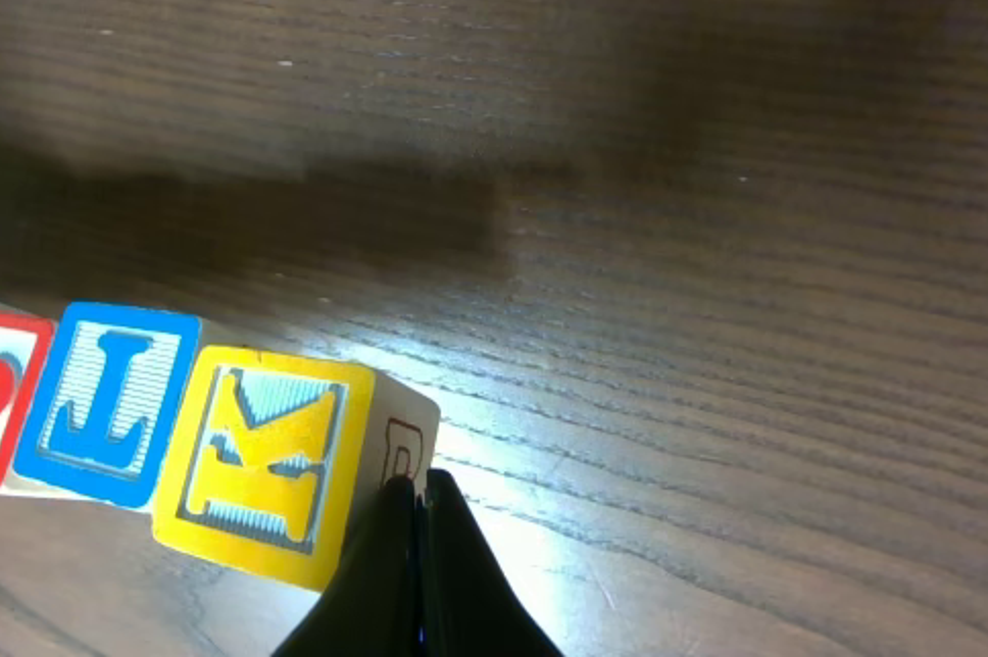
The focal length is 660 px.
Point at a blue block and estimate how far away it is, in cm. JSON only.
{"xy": [101, 423], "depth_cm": 9.9}
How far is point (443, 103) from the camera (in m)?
0.149
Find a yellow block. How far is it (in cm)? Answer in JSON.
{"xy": [264, 460], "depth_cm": 8.6}
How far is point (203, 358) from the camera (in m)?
0.094
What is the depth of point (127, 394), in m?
0.099
